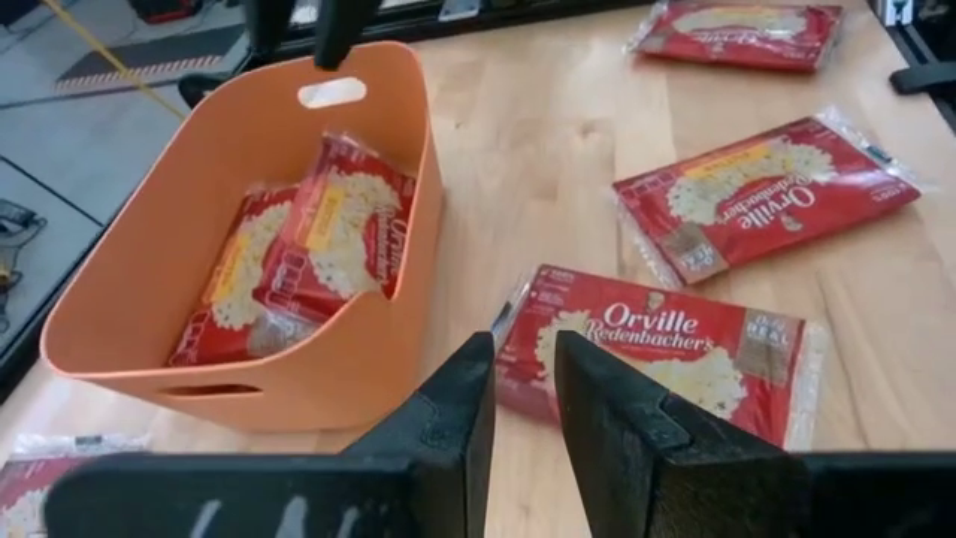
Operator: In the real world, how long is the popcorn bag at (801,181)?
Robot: I make the popcorn bag at (801,181) about 0.177 m.
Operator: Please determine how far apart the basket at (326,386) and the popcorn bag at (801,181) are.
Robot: Straight line: 0.329 m.
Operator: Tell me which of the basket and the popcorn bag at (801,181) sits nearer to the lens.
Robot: The basket is closest.
